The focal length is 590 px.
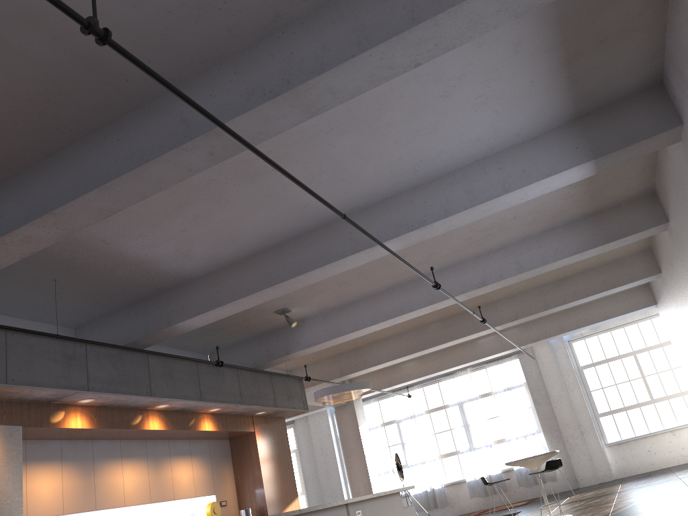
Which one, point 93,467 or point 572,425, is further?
point 572,425

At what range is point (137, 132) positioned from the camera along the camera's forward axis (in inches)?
176

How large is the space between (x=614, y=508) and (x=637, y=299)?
6338mm

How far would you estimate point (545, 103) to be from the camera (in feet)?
18.8

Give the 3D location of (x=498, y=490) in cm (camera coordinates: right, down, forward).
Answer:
(350, 594, 1607)

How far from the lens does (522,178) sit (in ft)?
20.4

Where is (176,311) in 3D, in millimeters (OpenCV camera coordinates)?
(-2477, 519, 7639)

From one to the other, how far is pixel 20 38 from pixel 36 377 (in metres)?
3.85

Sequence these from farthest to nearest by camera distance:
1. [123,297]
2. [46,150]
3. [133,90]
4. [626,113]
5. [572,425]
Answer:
[572,425]
[123,297]
[626,113]
[46,150]
[133,90]

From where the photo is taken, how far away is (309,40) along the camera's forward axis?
402 cm

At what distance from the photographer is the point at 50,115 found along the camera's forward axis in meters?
4.40

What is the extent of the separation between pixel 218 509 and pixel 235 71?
7.36 m

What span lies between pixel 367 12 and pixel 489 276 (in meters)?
5.84

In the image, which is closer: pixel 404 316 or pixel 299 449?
pixel 404 316

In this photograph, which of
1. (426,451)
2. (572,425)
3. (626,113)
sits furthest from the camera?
(426,451)

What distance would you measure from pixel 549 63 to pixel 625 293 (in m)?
9.81

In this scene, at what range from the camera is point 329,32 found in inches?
156

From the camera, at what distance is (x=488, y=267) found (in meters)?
9.16

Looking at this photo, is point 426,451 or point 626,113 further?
point 426,451

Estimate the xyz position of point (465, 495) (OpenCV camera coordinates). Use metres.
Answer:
(2.68, 6.27, 16.61)

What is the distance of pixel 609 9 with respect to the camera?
472 cm

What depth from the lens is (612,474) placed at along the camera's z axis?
15446 millimetres

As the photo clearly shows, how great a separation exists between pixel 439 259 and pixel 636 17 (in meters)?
4.67
